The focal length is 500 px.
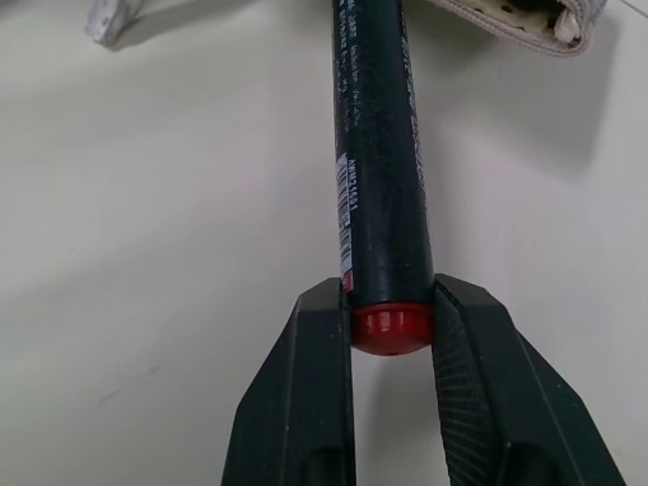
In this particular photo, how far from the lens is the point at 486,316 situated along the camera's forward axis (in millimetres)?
74

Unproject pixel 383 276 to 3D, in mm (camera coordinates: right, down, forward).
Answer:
(11, 6, 89)

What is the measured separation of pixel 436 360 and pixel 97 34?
0.522 feet

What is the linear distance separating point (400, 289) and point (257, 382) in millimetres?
32

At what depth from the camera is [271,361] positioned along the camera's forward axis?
0.070m

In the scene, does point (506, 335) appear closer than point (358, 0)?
Yes

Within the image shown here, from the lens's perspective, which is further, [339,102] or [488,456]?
[339,102]

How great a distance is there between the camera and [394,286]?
8.8 cm

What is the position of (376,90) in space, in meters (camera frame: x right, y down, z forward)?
(0.011, -0.031, 0.104)

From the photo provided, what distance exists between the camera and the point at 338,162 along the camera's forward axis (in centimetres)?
10.3

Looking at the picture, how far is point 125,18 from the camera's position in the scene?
18.0 cm

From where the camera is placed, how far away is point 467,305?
7.7 centimetres

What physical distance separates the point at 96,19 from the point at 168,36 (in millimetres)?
24

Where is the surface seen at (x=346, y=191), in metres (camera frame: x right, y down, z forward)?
(0.005, -0.010, 0.099)

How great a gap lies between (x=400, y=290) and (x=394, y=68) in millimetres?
50

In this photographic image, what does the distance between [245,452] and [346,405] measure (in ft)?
0.044

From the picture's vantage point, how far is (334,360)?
67 mm

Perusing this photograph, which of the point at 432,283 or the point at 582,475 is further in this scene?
the point at 432,283

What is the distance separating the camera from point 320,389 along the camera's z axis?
0.064 m

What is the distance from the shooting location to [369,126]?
101mm
